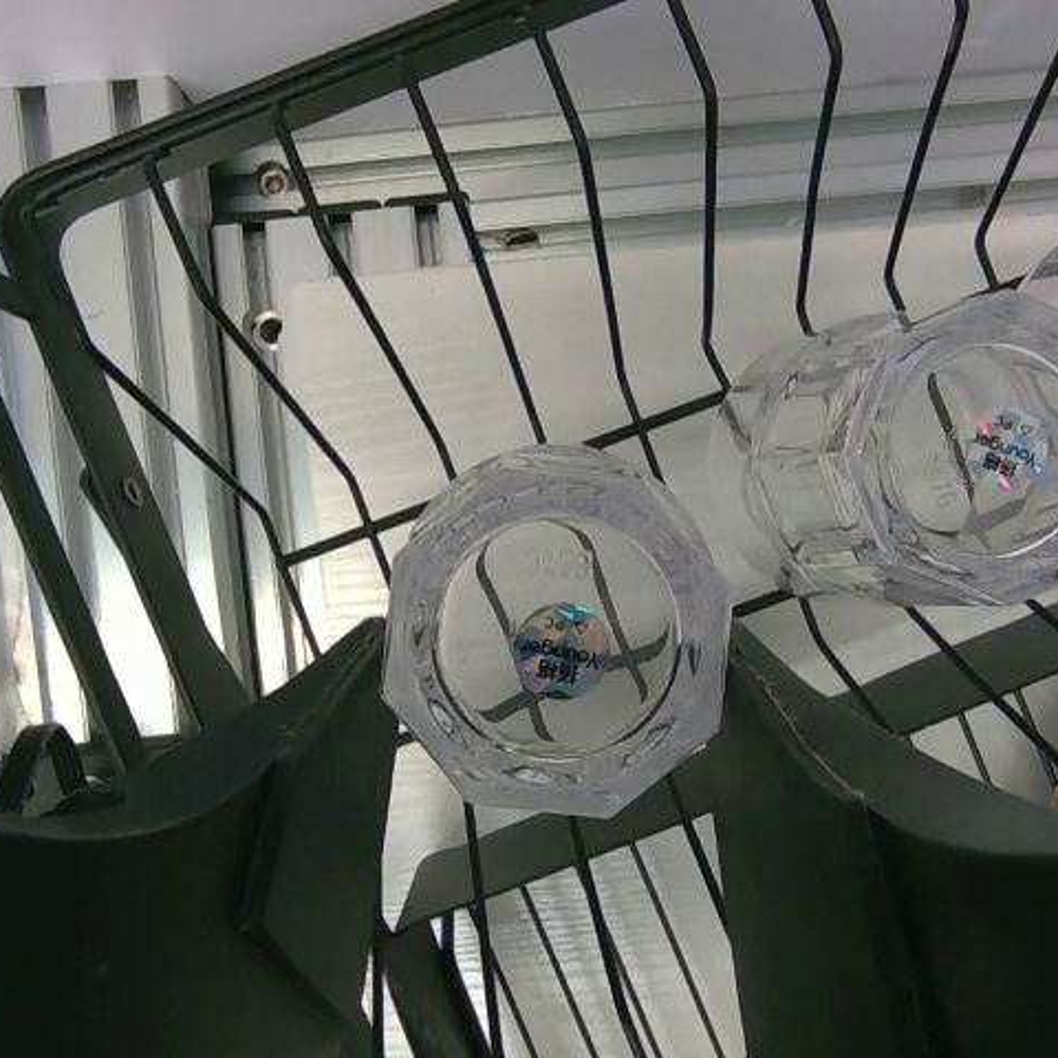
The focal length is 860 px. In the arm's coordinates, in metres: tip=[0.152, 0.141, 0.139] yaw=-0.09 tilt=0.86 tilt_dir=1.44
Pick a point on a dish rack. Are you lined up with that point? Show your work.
Dish rack: pixel (424, 298)
Spot straight below the gripper: (550, 641)
Error right in the image ≈ -0.037 m
Error up in the image ≈ 0.093 m
Image right, in the arm's axes = (cos(yaw), sin(yaw)) = (cos(-0.09), sin(-0.09)) = (0.996, -0.090)
Image up, in the arm's axes = (-sin(yaw), cos(yaw)) = (0.090, 0.996)
Move = error right · image right + error up · image up = -0.037 · (0.996, -0.090) + 0.093 · (0.090, 0.996) = (-0.028, 0.096) m
Goal = tip + move = (0.152, 0.141) + (-0.028, 0.096) = (0.124, 0.237) m
Length of the move = √((-0.028)² + 0.096²) = 0.100 m
Lined up (within 0.02 m)? 0.100 ≥ 0.02, so no
